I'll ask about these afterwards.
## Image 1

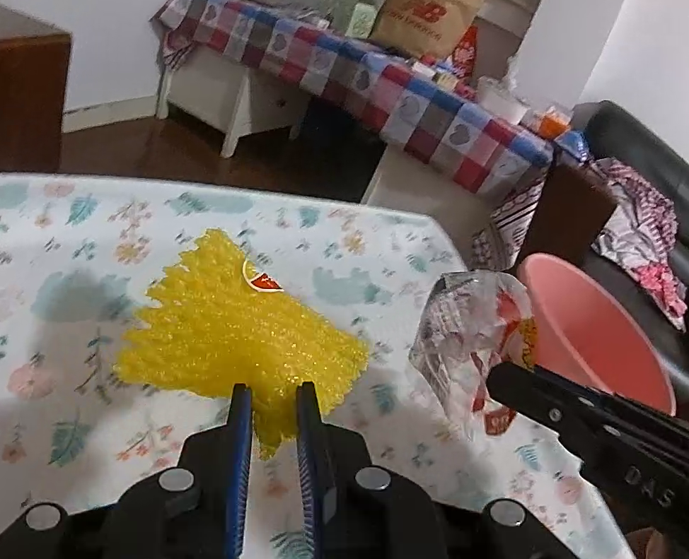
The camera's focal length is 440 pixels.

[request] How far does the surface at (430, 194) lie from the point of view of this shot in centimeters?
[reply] 119.6cm
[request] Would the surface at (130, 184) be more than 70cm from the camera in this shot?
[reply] no
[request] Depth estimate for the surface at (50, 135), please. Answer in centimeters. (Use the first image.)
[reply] 41.9cm
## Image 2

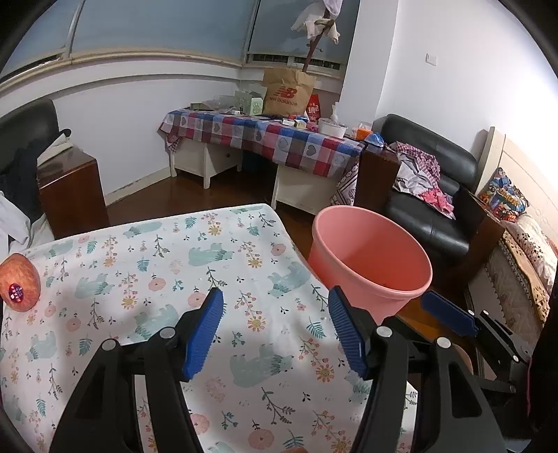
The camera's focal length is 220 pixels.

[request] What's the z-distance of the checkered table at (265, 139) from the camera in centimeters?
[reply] 104.6cm
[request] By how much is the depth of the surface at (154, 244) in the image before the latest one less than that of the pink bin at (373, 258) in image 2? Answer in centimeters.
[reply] 17.0cm
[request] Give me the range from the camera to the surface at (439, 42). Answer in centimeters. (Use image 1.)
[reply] 129.6cm
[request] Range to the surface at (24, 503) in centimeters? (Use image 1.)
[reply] 12.2cm
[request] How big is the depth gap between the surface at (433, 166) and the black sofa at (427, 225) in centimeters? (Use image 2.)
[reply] 19.9cm
